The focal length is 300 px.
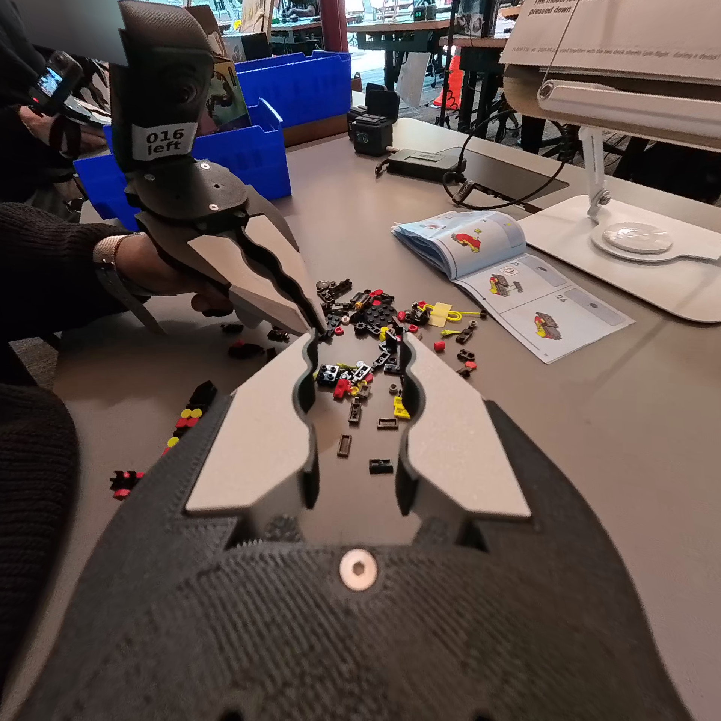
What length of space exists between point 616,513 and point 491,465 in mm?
172

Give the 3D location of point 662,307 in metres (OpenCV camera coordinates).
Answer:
(0.274, -0.048, 0.274)

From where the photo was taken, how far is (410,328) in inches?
11.28

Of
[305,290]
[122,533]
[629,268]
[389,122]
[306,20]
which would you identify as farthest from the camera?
[306,20]

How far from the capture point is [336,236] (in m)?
0.42

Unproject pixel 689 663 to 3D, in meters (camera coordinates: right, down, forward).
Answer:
(0.149, 0.137, 0.137)

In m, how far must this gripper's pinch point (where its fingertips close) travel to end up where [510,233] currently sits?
0.28

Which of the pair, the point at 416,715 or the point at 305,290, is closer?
the point at 416,715

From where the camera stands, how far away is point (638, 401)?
22.2cm

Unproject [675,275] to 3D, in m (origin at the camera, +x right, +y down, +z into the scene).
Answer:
(0.312, -0.084, 0.299)

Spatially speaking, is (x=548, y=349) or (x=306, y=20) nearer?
(x=548, y=349)

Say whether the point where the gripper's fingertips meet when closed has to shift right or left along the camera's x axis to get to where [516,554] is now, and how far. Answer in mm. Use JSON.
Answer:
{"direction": "right", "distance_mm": 29}

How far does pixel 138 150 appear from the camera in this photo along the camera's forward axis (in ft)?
0.62

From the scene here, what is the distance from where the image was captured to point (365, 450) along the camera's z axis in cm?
21.6

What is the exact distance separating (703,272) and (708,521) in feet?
0.86

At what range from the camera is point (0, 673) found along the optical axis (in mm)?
152

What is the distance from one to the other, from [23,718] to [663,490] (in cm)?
27.0

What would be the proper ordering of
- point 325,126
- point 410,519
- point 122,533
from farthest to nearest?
point 325,126 > point 410,519 > point 122,533

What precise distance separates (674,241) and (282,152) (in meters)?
0.52

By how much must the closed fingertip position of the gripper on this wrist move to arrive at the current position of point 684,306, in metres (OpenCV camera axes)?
(0.291, -0.034, 0.119)

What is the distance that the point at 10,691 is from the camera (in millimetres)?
151

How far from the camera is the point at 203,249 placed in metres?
0.20

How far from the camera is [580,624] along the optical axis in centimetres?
4.4

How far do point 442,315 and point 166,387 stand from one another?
0.863 feet

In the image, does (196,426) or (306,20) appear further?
(306,20)

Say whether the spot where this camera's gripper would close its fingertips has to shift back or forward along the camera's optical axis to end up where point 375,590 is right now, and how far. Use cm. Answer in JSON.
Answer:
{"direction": "back", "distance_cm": 10.5}

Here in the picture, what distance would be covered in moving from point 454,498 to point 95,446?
0.946ft
